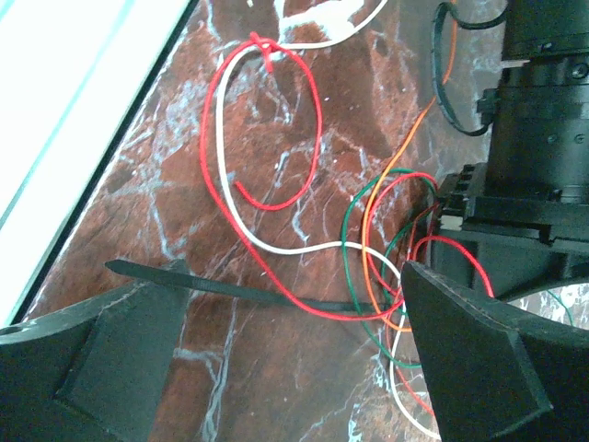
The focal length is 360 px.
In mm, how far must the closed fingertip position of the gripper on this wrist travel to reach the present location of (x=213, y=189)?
43

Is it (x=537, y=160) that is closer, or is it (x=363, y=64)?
(x=537, y=160)

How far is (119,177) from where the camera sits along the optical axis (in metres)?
0.14

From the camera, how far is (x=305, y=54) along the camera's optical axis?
7.13 inches

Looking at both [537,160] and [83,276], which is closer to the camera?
[83,276]

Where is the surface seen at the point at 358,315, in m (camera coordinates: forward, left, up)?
(0.205, -0.035, -0.052)

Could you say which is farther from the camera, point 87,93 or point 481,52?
point 481,52

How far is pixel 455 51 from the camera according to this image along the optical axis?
24.5 cm

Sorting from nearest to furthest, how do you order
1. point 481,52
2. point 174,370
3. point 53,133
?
point 53,133, point 174,370, point 481,52

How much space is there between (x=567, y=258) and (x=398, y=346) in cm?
10.5

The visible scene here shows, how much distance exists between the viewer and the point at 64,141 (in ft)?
0.42

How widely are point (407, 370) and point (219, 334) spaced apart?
0.13 meters

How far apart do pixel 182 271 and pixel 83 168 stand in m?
0.05

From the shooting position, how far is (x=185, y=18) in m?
0.15

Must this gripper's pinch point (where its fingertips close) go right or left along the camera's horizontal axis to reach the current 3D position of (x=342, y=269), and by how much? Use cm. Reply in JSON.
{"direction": "right", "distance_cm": 3.1}

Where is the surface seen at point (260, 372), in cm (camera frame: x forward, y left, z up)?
(17.5, 1.7, -7.2)

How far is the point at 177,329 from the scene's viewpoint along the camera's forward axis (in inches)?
5.11

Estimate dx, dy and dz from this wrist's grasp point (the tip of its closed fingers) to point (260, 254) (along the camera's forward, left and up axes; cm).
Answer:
(2.4, 1.1, 0.3)

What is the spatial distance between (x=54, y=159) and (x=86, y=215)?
0.02 m

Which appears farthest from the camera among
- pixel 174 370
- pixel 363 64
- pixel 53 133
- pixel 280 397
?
pixel 363 64

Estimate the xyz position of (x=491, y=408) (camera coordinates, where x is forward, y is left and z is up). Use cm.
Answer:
(7.7, -4.2, -4.0)

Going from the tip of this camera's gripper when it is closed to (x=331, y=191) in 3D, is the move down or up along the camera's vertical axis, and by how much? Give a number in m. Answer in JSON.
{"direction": "up", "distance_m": 0.035}

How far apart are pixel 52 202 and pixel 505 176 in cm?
19.1

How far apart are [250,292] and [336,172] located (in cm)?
7.8

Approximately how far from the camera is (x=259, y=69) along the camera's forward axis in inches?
6.62

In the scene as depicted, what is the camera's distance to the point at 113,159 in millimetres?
137

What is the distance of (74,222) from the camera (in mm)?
132
